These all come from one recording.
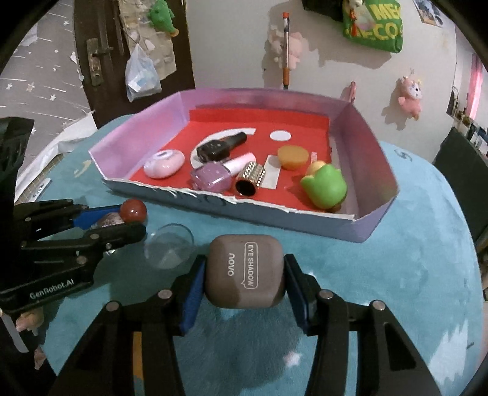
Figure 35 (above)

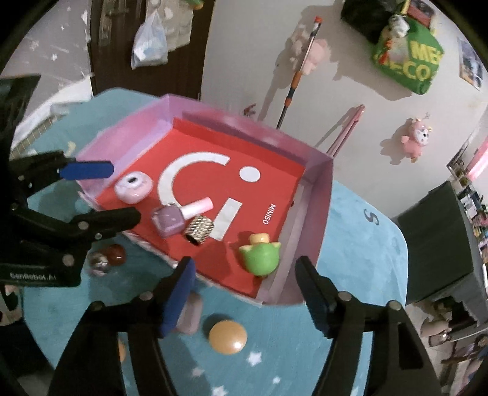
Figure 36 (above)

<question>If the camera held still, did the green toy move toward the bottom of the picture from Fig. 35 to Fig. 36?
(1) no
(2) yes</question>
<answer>(2)</answer>
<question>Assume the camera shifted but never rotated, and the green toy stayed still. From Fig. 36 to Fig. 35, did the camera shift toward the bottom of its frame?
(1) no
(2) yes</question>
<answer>(2)</answer>
